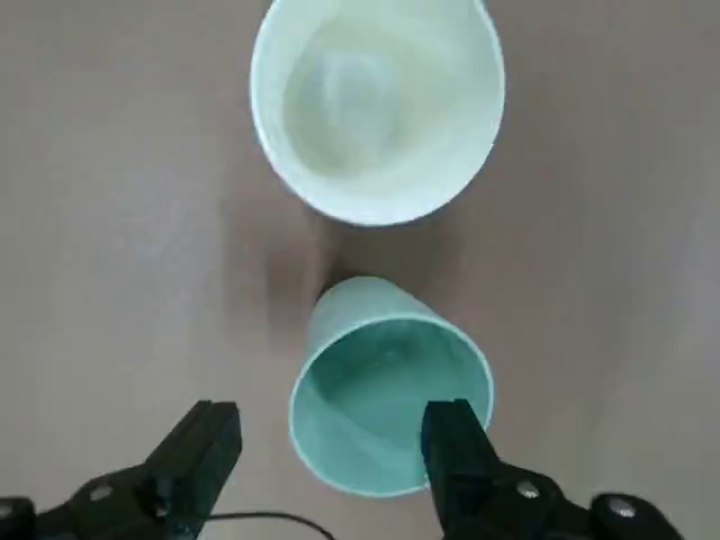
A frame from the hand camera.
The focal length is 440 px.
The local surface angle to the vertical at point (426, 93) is 8 deg.
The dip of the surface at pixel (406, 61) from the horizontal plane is 82 deg.
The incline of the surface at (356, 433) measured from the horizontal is 84 deg.
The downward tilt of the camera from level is 73 deg.
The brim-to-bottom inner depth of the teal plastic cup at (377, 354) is 84 mm.
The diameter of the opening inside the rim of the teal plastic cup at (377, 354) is 71 mm.
